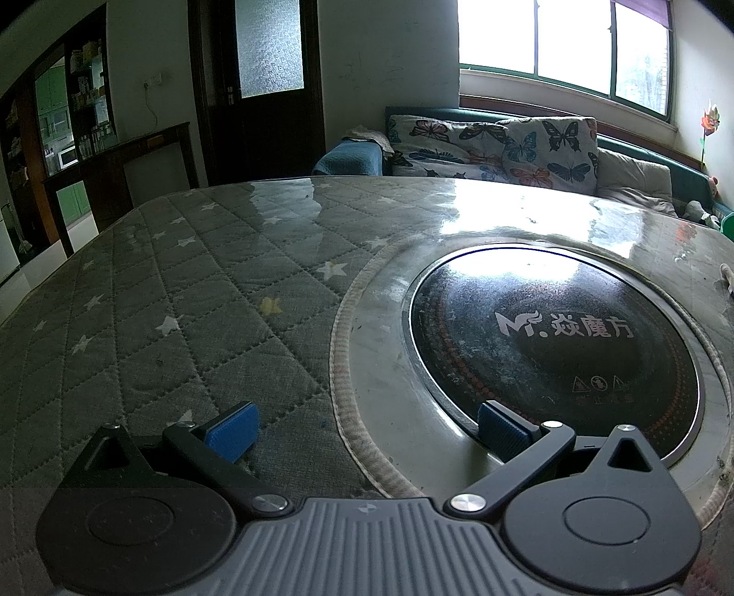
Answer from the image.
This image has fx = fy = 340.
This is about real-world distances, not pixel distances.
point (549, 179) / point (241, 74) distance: 2.15 metres
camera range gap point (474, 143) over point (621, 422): 1.34 metres
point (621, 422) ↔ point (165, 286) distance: 0.35 metres
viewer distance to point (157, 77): 1.56 metres
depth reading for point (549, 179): 1.47 metres
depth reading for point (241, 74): 1.84 metres
